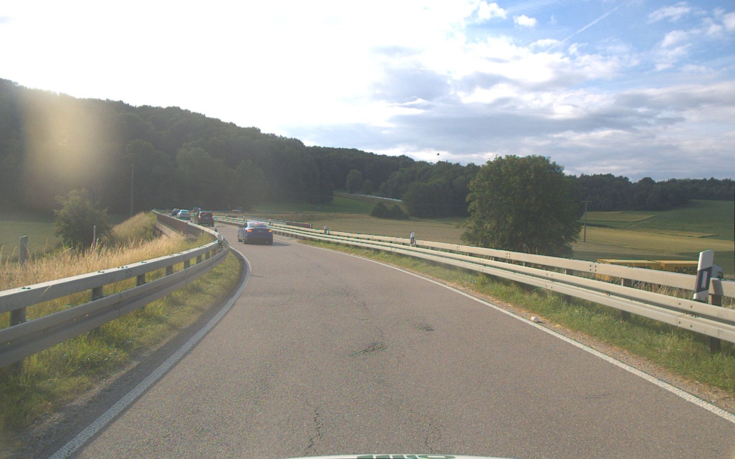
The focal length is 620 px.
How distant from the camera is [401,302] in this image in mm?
12235

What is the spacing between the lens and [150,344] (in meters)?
8.08

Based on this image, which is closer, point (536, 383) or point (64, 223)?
point (536, 383)

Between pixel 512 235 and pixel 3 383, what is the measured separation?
5018 centimetres

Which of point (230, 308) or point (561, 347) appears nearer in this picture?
point (561, 347)

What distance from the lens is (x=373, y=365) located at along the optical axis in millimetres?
6911

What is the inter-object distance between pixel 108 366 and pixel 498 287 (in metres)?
8.88

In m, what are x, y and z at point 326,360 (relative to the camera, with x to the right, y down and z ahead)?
(-0.55, 1.49, 7.15)

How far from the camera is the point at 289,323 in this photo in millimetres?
9916

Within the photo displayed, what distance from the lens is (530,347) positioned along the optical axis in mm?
7721

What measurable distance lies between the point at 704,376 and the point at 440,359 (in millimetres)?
2665

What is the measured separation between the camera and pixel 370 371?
658 cm

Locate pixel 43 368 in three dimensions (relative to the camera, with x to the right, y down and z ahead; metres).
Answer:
(-3.30, 1.36, 6.18)

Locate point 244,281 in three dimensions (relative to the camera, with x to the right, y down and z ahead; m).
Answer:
(-3.65, 1.50, 17.42)

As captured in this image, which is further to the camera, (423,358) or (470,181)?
(470,181)

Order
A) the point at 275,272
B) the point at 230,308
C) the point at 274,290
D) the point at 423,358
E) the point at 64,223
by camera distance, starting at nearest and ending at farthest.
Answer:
1. the point at 423,358
2. the point at 230,308
3. the point at 274,290
4. the point at 275,272
5. the point at 64,223

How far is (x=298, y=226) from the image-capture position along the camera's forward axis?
49.1 m

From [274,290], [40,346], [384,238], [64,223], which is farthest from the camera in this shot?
[64,223]

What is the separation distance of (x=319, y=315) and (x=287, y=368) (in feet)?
12.5

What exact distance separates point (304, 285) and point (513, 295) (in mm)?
5708

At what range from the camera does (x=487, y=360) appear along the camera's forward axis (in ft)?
22.8

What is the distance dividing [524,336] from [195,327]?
504 centimetres

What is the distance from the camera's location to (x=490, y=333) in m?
8.58
